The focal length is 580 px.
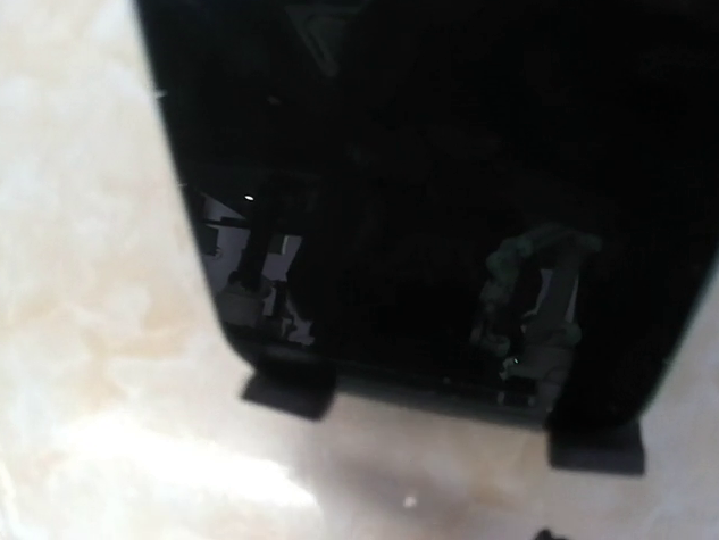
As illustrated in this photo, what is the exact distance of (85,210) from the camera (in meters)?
0.13

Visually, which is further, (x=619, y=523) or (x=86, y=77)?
(x=86, y=77)

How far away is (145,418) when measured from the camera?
0.13m

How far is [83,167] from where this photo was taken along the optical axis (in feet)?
0.43

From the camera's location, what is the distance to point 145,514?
13.0cm

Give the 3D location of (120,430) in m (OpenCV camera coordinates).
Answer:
(-0.057, 0.038, 0.130)

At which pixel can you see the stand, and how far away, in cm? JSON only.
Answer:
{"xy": [290, 392], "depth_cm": 10.2}

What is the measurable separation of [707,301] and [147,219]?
0.385 feet

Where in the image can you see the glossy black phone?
(451, 190)

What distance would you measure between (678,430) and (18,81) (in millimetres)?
174

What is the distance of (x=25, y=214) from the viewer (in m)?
0.14

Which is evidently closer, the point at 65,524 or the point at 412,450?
the point at 412,450

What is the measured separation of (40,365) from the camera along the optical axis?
5.35 inches

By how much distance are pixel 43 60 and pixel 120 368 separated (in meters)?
0.08

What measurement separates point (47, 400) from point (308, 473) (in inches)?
2.84

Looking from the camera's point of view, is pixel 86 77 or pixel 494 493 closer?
pixel 494 493

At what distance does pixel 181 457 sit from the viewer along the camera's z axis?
126 mm

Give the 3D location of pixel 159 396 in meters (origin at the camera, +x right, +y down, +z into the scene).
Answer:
(-0.046, 0.029, 0.127)

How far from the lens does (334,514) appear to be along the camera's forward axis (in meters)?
0.12
